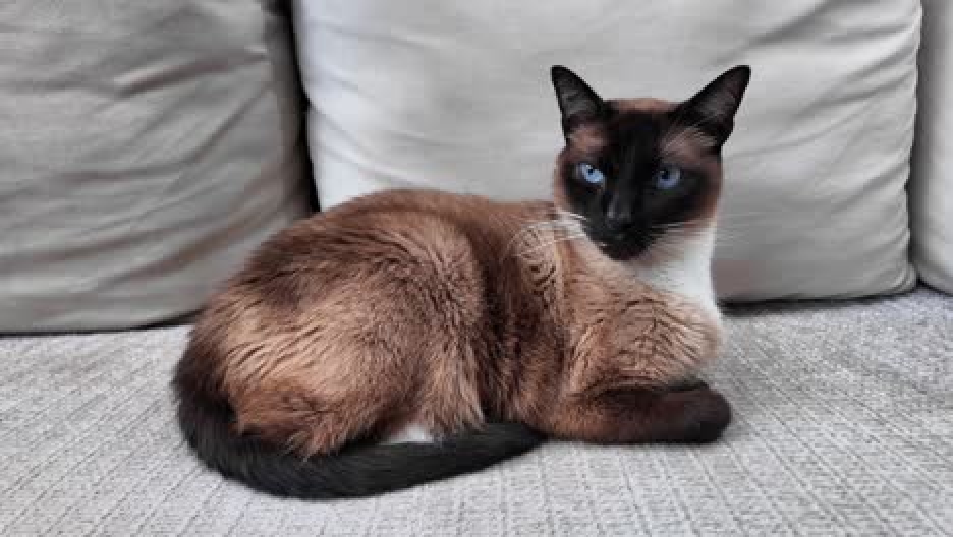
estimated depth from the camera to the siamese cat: 30.8 in
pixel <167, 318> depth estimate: 38.0 in
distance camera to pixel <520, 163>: 36.8 in
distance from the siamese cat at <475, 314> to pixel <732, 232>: 10.4 in
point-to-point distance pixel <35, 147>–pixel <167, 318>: 6.5 in
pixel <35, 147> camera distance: 35.0 in
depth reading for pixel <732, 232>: 37.4 in
